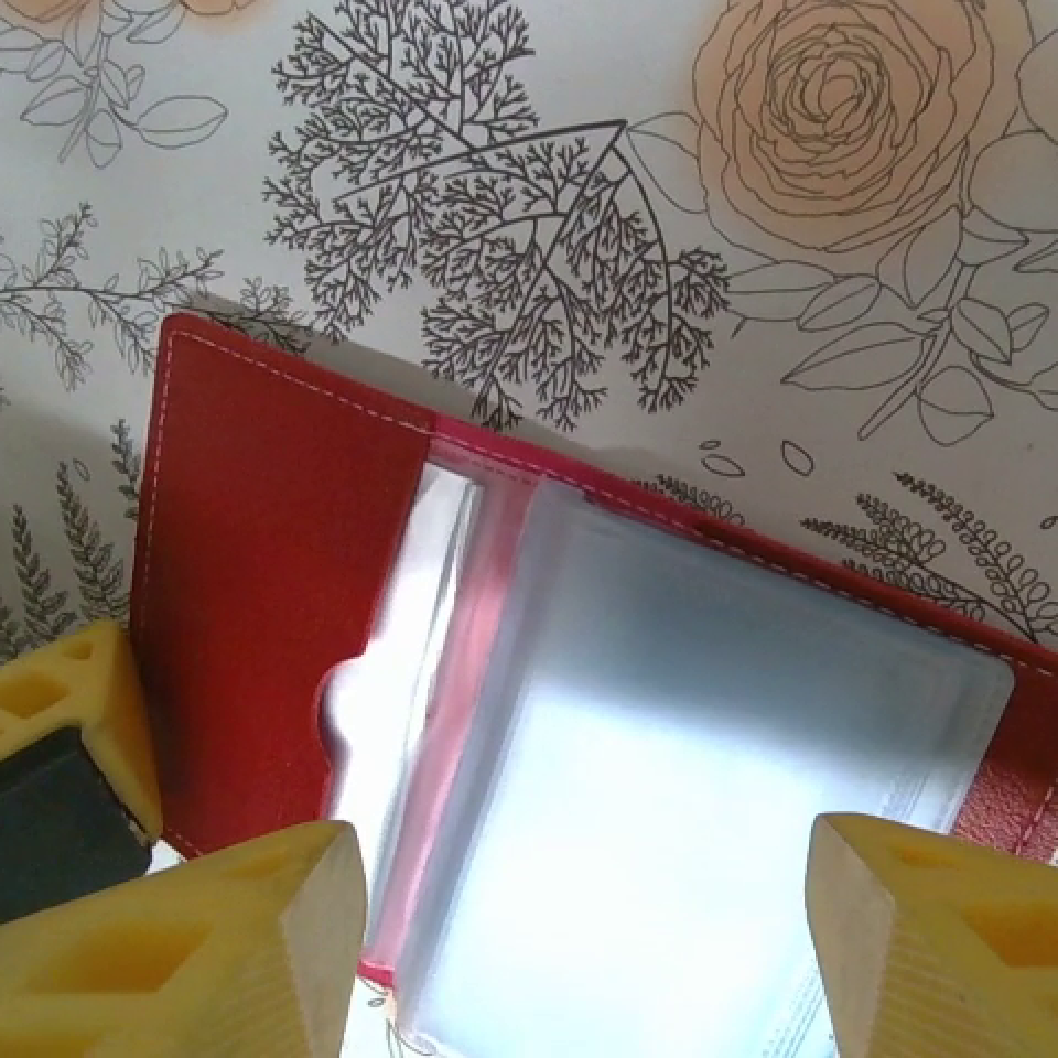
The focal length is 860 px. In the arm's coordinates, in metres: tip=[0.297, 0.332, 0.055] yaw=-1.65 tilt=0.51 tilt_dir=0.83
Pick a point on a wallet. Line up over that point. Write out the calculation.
Wallet: pixel (580, 704)
Spot straight below the gripper: (682, 740)
Gap right in the image ≈ -0.015 m
Gap up in the image ≈ 0.004 m
Image right, in the arm's axes = (cos(yaw), sin(yaw)) = (cos(-1.65), sin(-1.65)) = (-0.079, -0.997)
Image up, in the arm's axes = (-sin(yaw), cos(yaw)) = (0.997, -0.079)
Move = gap right × image right + gap up × image up = -0.015 × (-0.079, -0.997) + 0.004 × (0.997, -0.079) = (0.005, 0.015) m
Target = tip + move = (0.297, 0.332) + (0.005, 0.015) = (0.302, 0.347) m
Length of the move = √(0.005² + 0.015²) = 0.016 m
Lined up already (within 0.02 m)? 0.016 < 0.02, so yes
